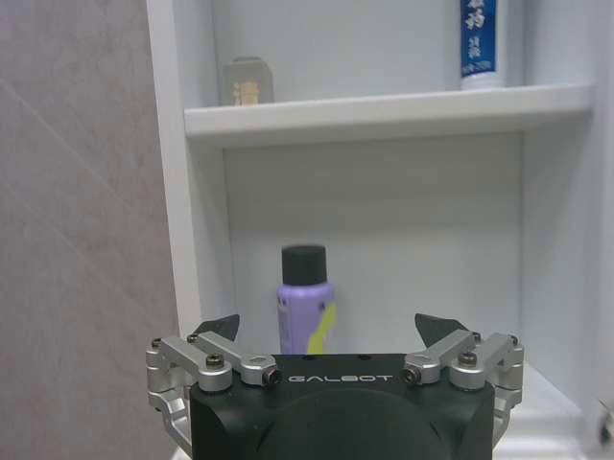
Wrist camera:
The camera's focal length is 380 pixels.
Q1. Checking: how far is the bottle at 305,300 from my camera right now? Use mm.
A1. The camera is 272 mm from the bottle at 305,300.

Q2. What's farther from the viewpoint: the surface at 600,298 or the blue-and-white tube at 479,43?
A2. The blue-and-white tube at 479,43 is further away.

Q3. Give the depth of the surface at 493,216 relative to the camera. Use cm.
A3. 34.0 cm from the camera.

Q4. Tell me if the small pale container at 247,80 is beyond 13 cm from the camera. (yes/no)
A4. yes

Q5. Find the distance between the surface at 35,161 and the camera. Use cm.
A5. I'd estimate 36.7 cm.

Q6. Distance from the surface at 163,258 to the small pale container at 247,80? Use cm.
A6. It's about 19.2 cm.

